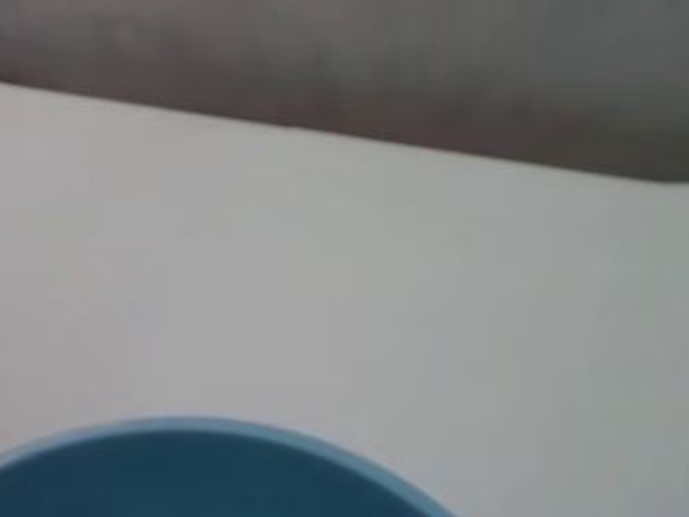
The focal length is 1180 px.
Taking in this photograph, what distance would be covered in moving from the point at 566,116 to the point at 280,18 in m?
0.14

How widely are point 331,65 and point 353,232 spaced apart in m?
0.11

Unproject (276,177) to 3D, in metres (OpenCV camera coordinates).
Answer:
(-0.028, -0.034, 0.494)

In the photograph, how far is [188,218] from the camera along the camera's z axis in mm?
473

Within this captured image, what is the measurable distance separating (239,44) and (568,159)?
0.16m

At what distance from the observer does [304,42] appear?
0.54m

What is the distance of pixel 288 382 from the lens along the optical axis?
399 mm

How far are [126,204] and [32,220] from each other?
0.124 ft

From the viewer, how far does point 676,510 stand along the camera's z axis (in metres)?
0.36

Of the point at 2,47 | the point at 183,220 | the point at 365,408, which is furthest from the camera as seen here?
the point at 2,47

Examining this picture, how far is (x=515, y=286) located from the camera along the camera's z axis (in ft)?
1.44

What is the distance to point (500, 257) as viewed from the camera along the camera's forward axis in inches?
17.78

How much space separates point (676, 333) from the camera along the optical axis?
41.8cm

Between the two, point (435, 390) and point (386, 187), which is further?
point (386, 187)

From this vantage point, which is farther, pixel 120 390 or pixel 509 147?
pixel 509 147

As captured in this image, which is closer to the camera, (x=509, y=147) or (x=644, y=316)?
(x=644, y=316)

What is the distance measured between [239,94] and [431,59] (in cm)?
10.0

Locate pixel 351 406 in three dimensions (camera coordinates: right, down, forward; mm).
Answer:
(2, 49, 391)

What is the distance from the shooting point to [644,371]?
15.89 inches

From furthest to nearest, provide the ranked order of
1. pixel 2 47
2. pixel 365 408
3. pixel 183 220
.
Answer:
pixel 2 47, pixel 183 220, pixel 365 408

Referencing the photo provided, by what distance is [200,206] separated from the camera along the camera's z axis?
479 millimetres

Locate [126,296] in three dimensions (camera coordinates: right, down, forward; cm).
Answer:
(-8.1, 1.4, 43.5)

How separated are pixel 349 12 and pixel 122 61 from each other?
0.411 feet
